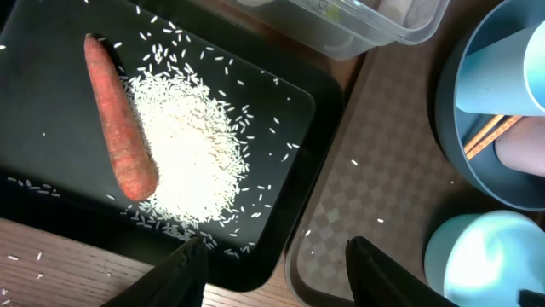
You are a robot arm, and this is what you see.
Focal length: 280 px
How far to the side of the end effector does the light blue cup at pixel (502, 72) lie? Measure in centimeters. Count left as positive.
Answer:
-17.9
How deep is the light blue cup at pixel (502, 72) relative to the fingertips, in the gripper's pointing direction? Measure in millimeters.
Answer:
150
